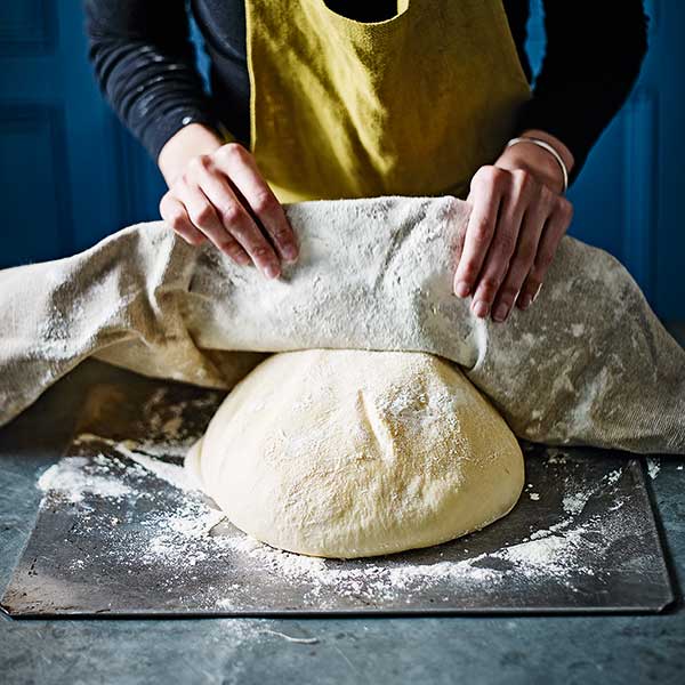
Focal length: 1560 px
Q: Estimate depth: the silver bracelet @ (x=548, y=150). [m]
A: The silver bracelet @ (x=548, y=150) sits about 1.407 metres away.
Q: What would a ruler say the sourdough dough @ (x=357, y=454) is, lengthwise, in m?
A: Looks like 0.275 metres.
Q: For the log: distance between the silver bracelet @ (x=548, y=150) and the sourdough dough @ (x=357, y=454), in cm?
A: It's about 34.3 centimetres.
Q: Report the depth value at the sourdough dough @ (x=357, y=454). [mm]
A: Roughly 1274 millimetres from the viewpoint.
